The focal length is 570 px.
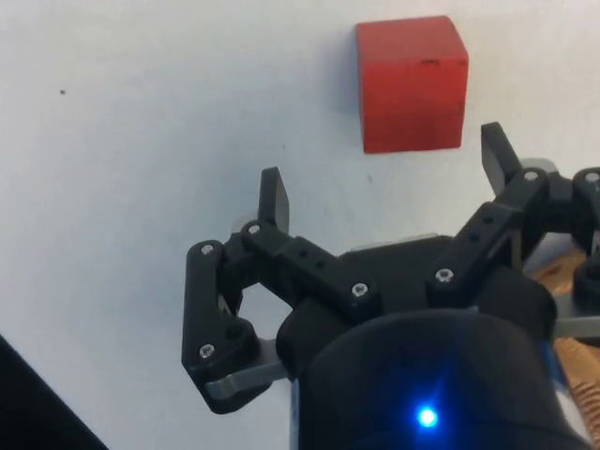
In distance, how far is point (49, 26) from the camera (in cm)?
30.6

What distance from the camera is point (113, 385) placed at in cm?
51.3

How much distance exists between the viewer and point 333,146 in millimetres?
347

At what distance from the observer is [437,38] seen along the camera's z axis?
10.64 inches

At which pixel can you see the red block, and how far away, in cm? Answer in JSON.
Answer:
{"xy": [412, 82], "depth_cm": 25.8}

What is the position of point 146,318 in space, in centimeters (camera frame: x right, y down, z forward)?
(-12.3, 6.6, 45.3)

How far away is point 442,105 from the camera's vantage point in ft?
0.872

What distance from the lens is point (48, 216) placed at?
38.9 cm

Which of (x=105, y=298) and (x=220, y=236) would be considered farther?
(x=105, y=298)

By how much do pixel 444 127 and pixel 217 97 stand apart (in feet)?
0.435

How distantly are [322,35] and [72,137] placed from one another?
164 millimetres

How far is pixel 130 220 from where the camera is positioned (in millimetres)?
390

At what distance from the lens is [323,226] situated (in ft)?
1.270

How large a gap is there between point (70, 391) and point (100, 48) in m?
0.335

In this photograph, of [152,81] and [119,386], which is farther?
[119,386]

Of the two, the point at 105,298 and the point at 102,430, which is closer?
the point at 105,298

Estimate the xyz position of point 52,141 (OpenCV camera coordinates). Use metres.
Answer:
(-0.152, -0.058, 0.351)

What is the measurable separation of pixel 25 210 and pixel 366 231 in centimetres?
23.0
